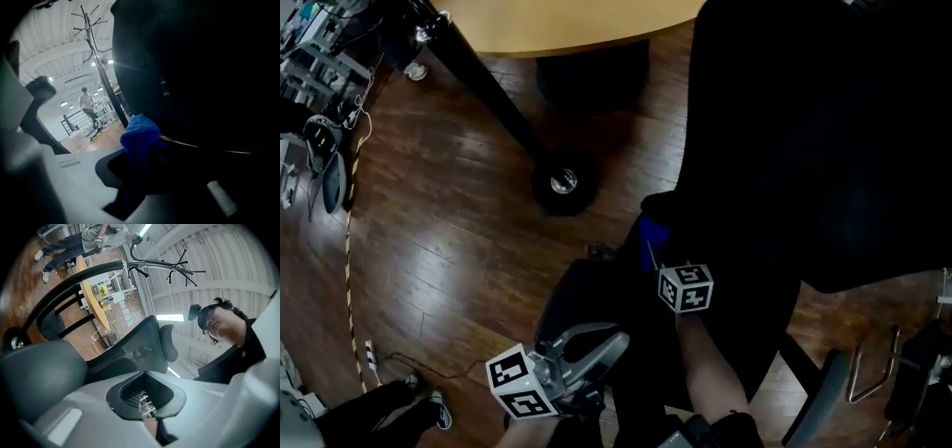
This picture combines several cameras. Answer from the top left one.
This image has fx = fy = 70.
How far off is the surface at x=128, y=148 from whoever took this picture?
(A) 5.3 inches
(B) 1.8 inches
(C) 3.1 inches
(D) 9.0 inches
C
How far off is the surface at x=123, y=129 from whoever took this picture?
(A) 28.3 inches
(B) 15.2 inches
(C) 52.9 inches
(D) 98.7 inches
C
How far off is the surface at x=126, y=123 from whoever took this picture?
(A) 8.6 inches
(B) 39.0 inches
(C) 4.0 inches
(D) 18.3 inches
D
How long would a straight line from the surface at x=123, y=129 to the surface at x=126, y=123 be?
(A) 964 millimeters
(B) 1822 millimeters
A
